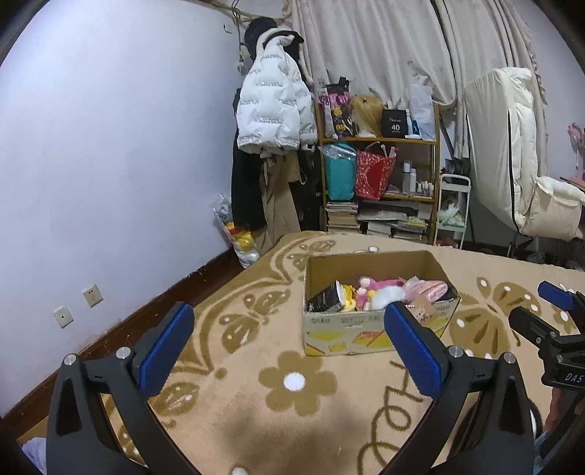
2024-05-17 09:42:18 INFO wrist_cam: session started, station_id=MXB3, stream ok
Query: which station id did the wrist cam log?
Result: The logged station id is MXB3.
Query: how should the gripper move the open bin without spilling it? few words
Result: keep it level, lift slowly
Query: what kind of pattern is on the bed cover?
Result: brown floral with swirling vines
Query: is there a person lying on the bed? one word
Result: No
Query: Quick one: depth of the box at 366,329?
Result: 29.1 centimeters.
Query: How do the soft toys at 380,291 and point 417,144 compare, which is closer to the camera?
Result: The soft toys at 380,291.
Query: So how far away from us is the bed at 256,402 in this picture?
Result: 25.5 centimeters.
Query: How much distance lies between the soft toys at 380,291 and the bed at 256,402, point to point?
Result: 25.2 centimeters.
